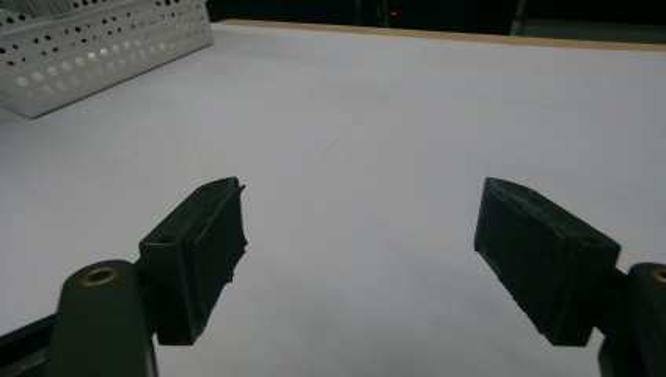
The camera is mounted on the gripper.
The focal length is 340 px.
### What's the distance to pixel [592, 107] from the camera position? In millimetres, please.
270 millimetres

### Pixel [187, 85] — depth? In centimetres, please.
39.5 centimetres

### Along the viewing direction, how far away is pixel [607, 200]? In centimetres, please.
18.9 centimetres

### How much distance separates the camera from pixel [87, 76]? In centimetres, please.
38.6 centimetres

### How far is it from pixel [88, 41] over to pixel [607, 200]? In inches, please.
19.6 inches

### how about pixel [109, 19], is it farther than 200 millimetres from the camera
yes

